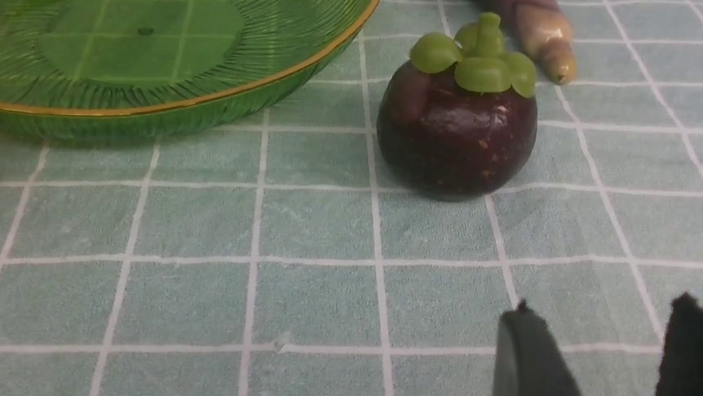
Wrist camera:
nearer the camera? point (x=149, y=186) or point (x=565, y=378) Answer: The nearer one is point (x=565, y=378).
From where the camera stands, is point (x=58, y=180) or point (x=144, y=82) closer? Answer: Looks like point (x=58, y=180).
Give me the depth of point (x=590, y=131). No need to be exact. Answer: The camera is 344 mm from point (x=590, y=131).
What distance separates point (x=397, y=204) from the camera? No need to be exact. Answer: It's 304 mm away.
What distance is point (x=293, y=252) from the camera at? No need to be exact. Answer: The depth is 283 mm.
